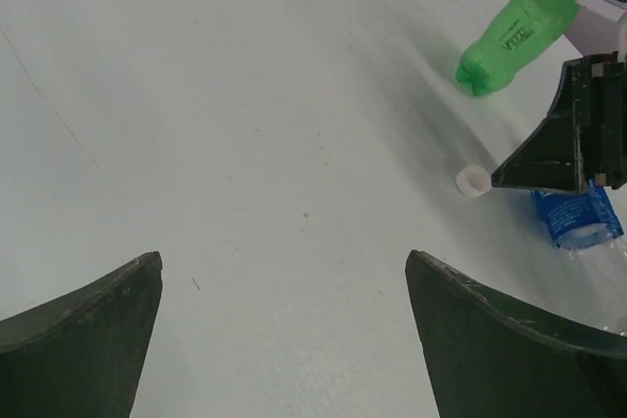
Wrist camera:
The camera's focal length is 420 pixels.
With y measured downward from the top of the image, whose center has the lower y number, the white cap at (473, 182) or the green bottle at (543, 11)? the green bottle
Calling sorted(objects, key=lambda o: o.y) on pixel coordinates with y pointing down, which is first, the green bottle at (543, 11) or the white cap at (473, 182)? the green bottle
